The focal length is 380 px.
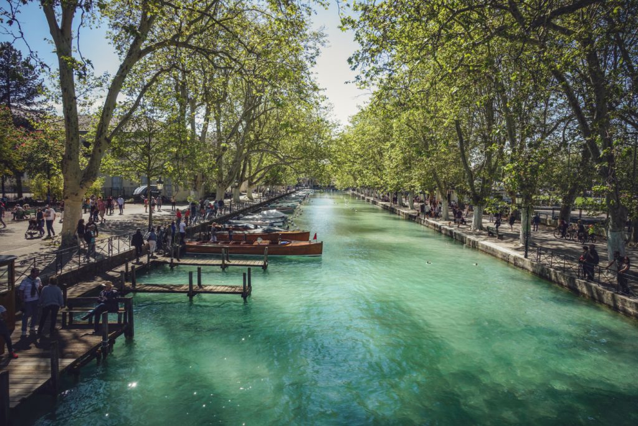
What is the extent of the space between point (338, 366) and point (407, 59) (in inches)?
516

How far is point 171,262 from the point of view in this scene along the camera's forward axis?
19516 mm

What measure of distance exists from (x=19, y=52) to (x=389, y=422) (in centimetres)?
5595

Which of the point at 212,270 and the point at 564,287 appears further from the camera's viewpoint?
the point at 212,270

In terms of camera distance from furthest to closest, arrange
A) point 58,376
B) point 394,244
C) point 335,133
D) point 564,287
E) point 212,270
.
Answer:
point 335,133 > point 394,244 > point 212,270 > point 564,287 > point 58,376

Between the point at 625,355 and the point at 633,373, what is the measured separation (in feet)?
3.78

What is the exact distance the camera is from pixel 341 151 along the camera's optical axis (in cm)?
4247

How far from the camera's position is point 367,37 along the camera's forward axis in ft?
50.2

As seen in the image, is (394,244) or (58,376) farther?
(394,244)

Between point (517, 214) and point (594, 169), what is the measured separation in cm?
2459

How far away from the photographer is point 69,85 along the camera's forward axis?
56.2ft

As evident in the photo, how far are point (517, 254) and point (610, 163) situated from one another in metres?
8.58

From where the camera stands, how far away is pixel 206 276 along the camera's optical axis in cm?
1916

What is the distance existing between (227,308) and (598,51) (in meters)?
19.2

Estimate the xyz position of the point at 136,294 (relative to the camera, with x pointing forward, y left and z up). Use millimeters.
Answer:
(15688, 7605, -3368)

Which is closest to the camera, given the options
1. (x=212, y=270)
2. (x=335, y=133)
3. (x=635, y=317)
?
(x=635, y=317)

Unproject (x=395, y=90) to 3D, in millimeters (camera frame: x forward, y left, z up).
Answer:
(17750, -3621, 5775)

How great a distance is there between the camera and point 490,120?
26.2 meters

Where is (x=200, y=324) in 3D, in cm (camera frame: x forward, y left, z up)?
(1284, 402, -377)

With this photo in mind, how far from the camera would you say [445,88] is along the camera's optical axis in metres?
22.8

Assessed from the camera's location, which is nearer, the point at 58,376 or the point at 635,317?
the point at 58,376

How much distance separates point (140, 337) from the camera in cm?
1158

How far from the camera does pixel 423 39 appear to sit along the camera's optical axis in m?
15.8
